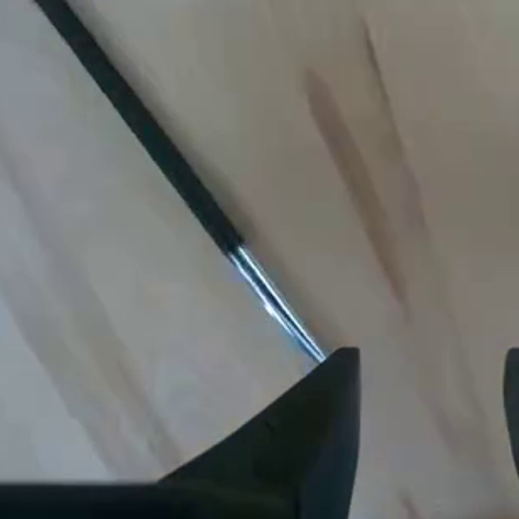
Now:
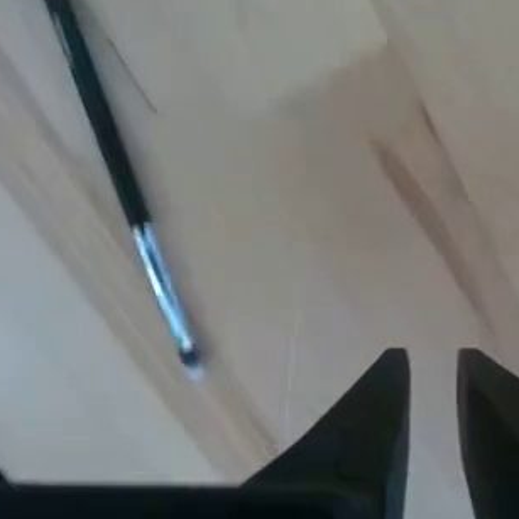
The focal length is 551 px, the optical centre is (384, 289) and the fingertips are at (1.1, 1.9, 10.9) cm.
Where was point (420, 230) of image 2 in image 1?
[345, 189]
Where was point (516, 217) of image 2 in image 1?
[454, 195]
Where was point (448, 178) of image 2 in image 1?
[386, 133]
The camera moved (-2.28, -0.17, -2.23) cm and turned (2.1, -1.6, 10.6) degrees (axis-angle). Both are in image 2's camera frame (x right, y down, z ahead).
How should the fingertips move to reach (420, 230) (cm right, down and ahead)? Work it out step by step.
Same point in image 1: (345, 189)
Lens distortion: small
Without the rotation = (345, 189) rotated by (-2.1, 1.6, -10.6) degrees = (345, 217)
Shift in x = 345 - 420 = -75 px
Pixels from centre = 345 - 384 = -39 px
Depth = (focal length · move right - pixels from centre · move ahead) / shift = (551 · (-2.28) - (-39) · (-2.23)) / (-75) = (-1256.28 - 86.97) / (-75) = -1343.25 / (-75) = 17.9 cm
Right of the camera = (x - centre x) · depth / focal length = (420 - 384) · 17.9 / 551 = 1.2 cm
Down from the camera = (y - centre y) · depth / focal length = (230 - 289) · 17.9 / 551 = -1.9 cm
From the fingertips = (right, down, depth) - fingertips = (1.2, -1.9, 17.9) - (1.1, 1.9, 10.9) = (0.1, -3.8, 7.0) cm
Between the fingers? no
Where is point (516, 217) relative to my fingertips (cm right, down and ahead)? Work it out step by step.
Same point in image 1: (454, 195)
Lens distortion: small
Without the rotation = (454, 195) rotated by (-2.1, 1.6, -10.6) degrees = (453, 203)
Shift in x = 453 - 516 = -63 px
Pixels from centre = 453 - 384 = 69 px
Depth = (focal length · move right - pixels from centre · move ahead) / shift = (551 · (-2.28) - 69 · (-2.23)) / (-63) = (-1256.28 - (-153.87)) / (-63) = -1102.41 / (-63) = 17.5 cm
Right of the camera = (x - centre x) · depth / focal length = (516 - 384) · 17.5 / 551 = 4.2 cm
Down from the camera = (y - centre y) · depth / focal length = (217 - 289) · 17.5 / 551 = -2.3 cm
From the fingertips = (right, down, depth) - fingertips = (4.2, -2.3, 17.5) - (1.1, 1.9, 10.9) = (3.1, -4.2, 6.6) cm
Between the fingers? no
